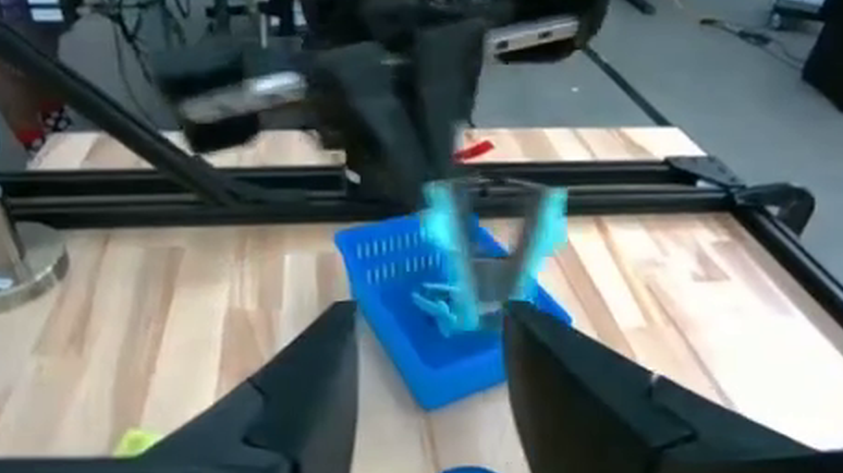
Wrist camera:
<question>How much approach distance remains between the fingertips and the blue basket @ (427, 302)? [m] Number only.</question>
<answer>0.314</answer>
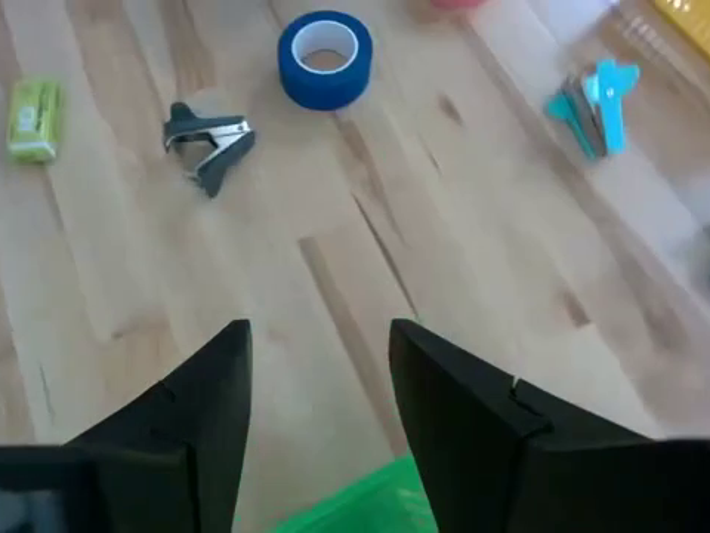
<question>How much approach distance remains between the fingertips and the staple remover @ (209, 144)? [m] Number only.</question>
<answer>0.227</answer>
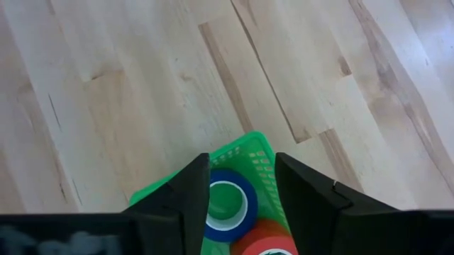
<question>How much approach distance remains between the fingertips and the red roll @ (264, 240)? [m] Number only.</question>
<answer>0.044</answer>
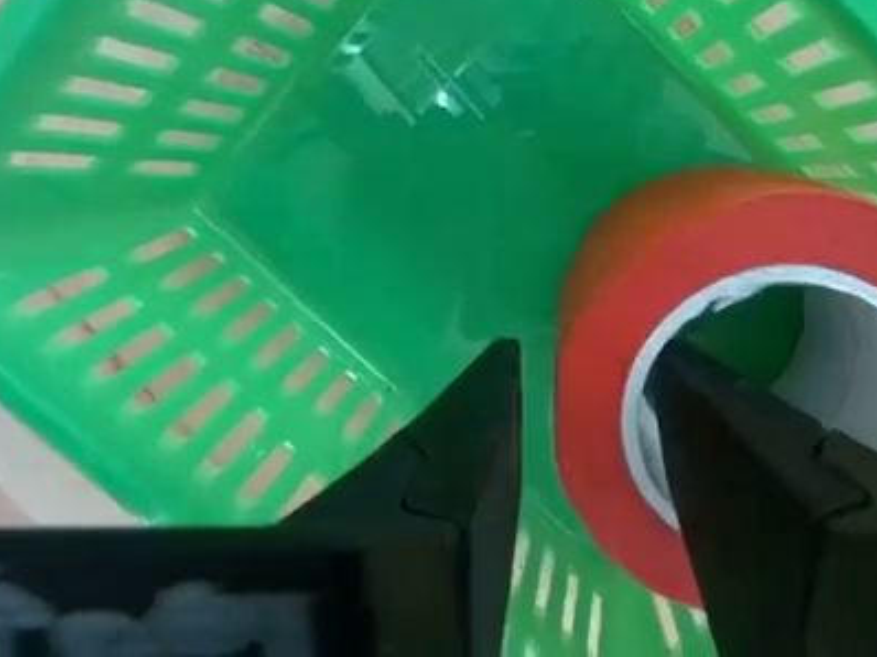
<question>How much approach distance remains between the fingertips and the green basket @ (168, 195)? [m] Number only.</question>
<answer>0.035</answer>
